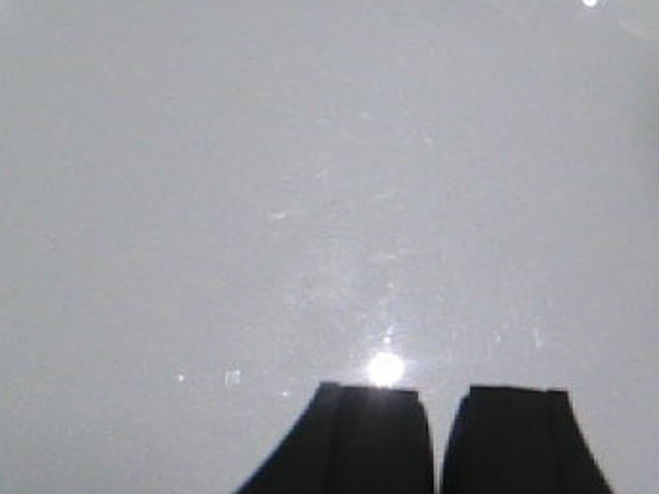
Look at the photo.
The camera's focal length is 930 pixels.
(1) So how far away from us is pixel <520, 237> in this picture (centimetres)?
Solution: 40.3 cm
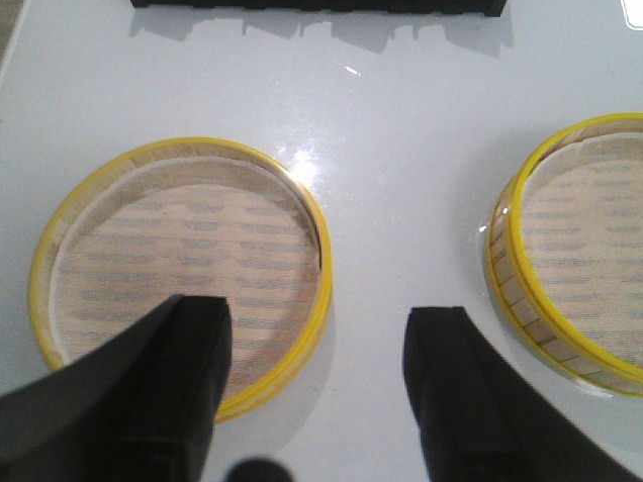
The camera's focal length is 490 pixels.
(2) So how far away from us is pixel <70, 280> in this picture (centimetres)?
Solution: 41.1 cm
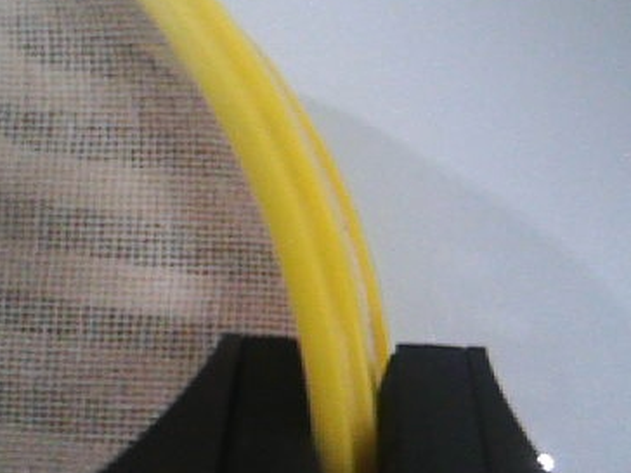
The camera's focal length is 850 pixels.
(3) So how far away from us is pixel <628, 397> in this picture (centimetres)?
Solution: 23.5 cm
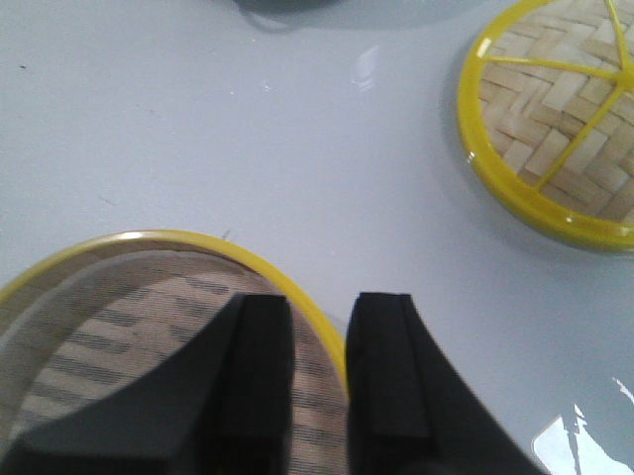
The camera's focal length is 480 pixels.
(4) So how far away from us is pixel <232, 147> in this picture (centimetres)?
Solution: 40.9 cm
